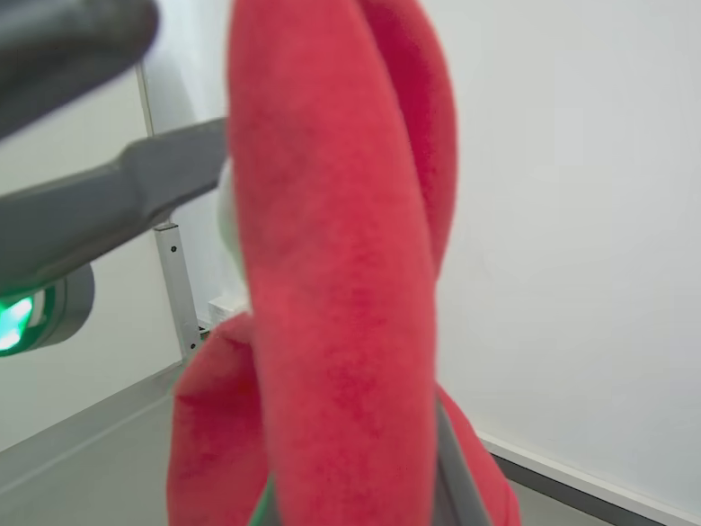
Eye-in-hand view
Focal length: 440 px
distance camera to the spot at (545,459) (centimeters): 66
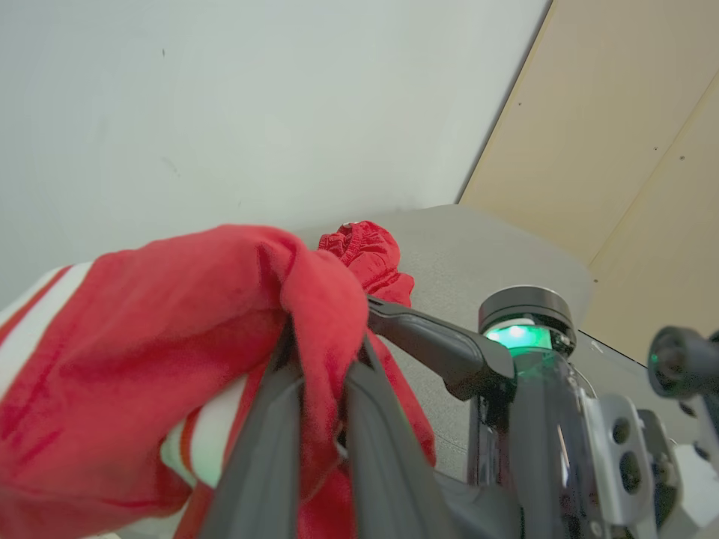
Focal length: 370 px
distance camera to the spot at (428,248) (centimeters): 88
